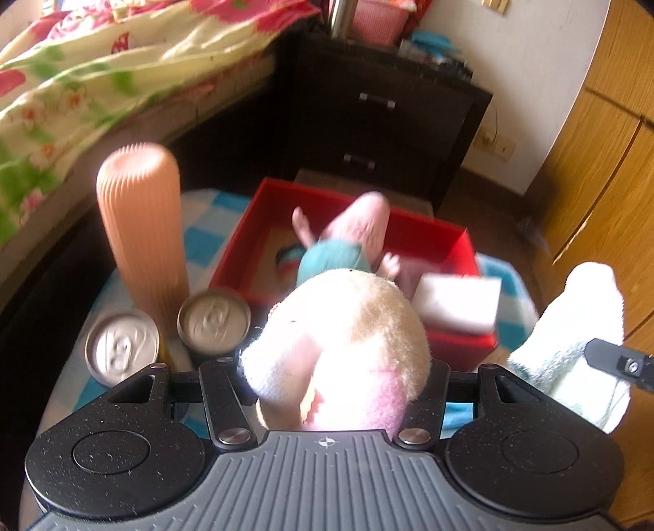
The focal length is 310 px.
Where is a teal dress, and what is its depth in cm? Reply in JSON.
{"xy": [348, 241], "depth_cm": 30.0}
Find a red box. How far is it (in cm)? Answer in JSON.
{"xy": [270, 204], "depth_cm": 38.1}
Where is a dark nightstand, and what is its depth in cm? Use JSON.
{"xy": [380, 110], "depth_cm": 67.2}
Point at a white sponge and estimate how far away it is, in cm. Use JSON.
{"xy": [458, 302], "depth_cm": 29.1}
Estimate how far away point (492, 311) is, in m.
0.269
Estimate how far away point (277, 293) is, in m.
0.332
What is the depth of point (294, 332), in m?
0.072
